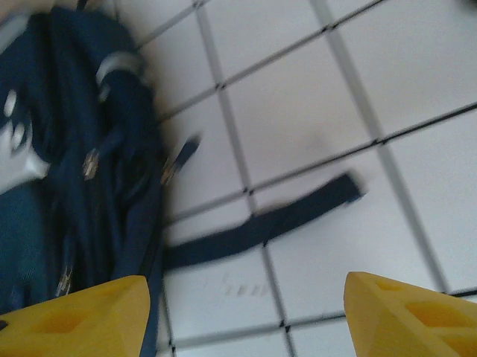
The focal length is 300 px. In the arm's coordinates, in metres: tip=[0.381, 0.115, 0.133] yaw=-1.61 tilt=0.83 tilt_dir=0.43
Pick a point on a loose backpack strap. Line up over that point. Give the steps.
Loose backpack strap: at (261, 224)
Where the gripper would land: (323, 271)
Error right in the image ≈ -0.041 m
Error up in the image ≈ 0.033 m
Image right, in the arm's axes = (cos(yaw), sin(yaw)) = (cos(-1.61), sin(-1.61)) = (-0.039, -0.999)
Image up, in the arm's axes = (-sin(yaw), cos(yaw)) = (0.999, -0.039)
Move = error right × image right + error up × image up = -0.041 × (-0.039, -0.999) + 0.033 × (0.999, -0.039) = (0.035, 0.040) m
Target = tip + move = (0.381, 0.115) + (0.035, 0.040) = (0.416, 0.155) m
Distance to move = √(0.035² + 0.040²) = 0.053 m
Lined up before moving (within 0.02 m)? 0.053 ≥ 0.02, so no
